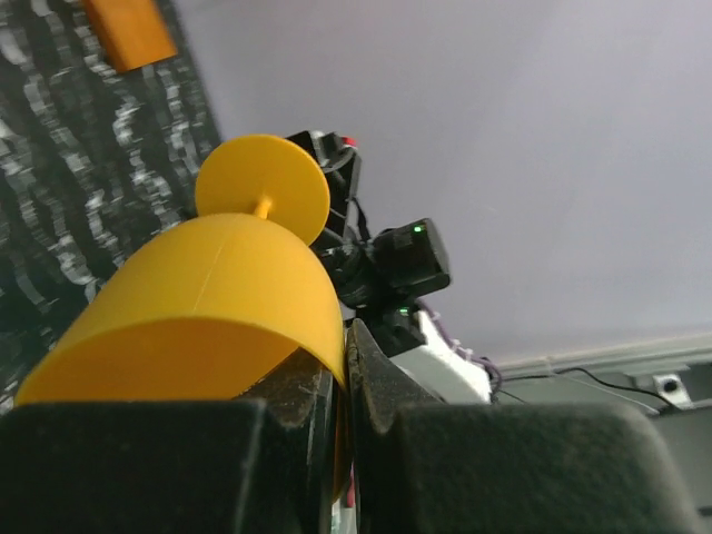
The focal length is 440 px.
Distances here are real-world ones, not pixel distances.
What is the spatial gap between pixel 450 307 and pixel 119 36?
0.646 metres

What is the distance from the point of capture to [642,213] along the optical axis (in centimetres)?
69.9

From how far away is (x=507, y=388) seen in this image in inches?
32.44

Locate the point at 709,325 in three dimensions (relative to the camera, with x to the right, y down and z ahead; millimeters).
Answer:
(632, 97, 753)

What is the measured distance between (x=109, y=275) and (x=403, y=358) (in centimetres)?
31.6

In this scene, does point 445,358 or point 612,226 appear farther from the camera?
point 612,226

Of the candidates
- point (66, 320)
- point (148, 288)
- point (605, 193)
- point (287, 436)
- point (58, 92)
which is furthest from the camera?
point (605, 193)

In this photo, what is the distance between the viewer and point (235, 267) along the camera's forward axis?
0.105 metres

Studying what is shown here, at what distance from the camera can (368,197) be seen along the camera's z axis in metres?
0.760

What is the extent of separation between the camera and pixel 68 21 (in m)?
0.432

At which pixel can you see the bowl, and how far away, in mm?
(213, 302), 92 mm

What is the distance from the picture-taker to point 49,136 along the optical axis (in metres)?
0.383

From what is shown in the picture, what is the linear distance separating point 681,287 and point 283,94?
2.452 ft

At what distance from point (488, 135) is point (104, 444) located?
2.418 ft

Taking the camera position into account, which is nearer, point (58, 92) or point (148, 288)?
point (148, 288)

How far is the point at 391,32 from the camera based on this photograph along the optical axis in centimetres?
65.8

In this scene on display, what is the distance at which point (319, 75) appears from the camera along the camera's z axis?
0.695 m

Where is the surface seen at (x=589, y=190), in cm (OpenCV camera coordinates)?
(38.9, -12.8, 69.8)
